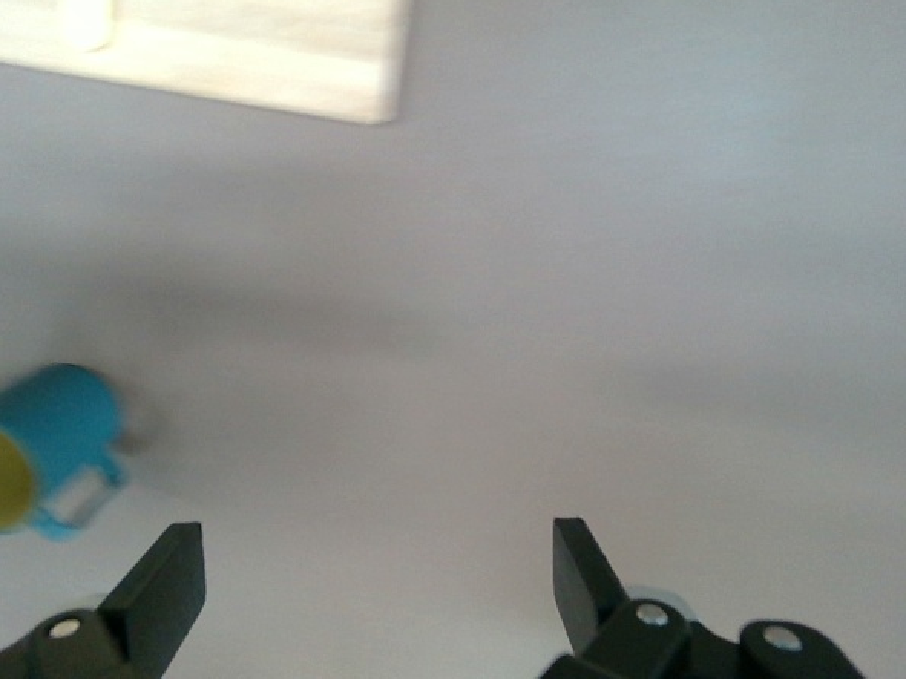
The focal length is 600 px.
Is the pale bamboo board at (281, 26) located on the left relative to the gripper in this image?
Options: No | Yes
Yes
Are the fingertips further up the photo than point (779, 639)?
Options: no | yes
yes
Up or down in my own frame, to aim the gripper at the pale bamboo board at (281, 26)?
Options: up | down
up
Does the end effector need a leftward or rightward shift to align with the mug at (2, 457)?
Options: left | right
left
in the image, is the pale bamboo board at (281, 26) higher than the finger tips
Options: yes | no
yes
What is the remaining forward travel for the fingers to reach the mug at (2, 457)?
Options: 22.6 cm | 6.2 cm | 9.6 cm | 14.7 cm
22.6 cm
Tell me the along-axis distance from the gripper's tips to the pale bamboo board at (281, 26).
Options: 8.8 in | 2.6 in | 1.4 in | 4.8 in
8.8 in
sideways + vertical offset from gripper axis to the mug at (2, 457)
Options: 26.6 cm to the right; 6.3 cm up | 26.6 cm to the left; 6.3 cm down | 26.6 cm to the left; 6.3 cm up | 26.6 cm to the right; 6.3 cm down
26.6 cm to the left; 6.3 cm down
